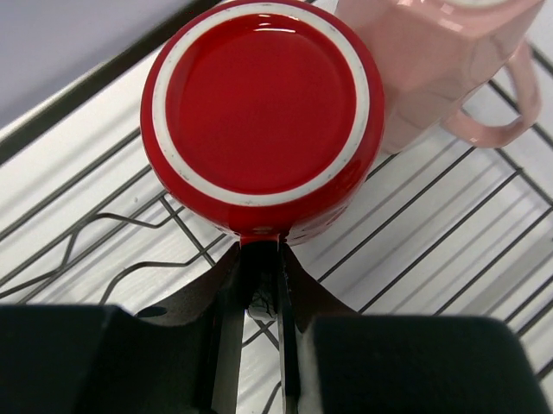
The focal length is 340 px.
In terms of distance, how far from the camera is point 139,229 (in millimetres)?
239

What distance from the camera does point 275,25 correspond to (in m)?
0.115

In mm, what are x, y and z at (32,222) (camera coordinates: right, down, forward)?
(-174, 10, 240)

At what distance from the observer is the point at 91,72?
258mm

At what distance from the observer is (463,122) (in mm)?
192

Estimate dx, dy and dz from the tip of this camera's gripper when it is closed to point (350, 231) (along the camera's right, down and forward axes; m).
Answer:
(0.058, -0.002, 0.084)

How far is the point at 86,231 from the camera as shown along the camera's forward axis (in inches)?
9.39

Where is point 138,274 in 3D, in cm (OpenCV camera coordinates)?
(-9.5, 4.6, 23.4)

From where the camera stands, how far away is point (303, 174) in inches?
4.18

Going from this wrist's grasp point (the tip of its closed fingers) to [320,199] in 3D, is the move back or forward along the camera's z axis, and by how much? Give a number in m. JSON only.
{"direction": "back", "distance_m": 0.042}

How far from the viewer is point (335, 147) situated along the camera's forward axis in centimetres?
10.7

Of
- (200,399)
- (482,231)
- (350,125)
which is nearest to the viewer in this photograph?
(200,399)

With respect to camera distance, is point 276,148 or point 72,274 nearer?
point 276,148

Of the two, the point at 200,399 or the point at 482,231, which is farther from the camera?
the point at 482,231

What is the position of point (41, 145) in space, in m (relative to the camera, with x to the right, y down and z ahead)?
(-0.174, -0.047, 0.248)

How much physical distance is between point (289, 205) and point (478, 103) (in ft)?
0.716

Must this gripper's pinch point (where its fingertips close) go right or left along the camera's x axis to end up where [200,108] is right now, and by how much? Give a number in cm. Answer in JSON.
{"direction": "left", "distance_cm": 2.0}

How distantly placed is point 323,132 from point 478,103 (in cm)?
20.1

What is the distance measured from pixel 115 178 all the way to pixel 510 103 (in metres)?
0.295

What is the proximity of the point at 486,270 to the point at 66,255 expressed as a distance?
282 millimetres

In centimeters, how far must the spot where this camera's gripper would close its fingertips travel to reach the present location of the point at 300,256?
8.7

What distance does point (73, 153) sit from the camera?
24.6 cm

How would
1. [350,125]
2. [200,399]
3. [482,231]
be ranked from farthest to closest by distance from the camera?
1. [482,231]
2. [350,125]
3. [200,399]

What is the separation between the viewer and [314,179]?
10.5 cm

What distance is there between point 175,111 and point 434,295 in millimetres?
202

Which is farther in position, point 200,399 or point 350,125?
point 350,125

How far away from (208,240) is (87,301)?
0.094m
